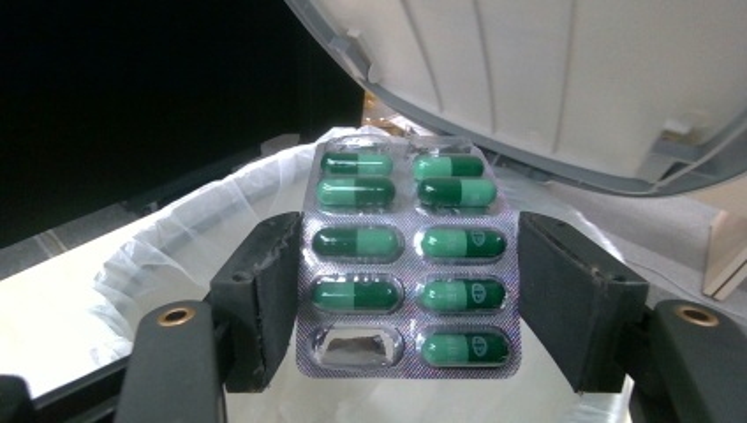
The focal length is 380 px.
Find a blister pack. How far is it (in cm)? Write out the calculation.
Pixel: (407, 284)
Endpoints: (302, 257), (517, 257)
Span in pixels = 517 - 302 = 215 px
Real span ≈ 5.2 cm
Depth = focal length * real span / span in pixels = 380 * 5.2 / 215 = 9.2 cm
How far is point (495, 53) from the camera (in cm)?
15.3
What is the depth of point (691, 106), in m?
0.12
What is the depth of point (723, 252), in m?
1.38
